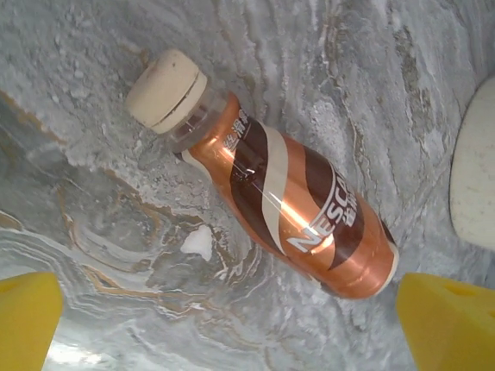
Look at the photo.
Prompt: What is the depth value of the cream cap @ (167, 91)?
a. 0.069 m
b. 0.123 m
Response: b

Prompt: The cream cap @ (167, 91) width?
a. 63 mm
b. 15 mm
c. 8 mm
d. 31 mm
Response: d

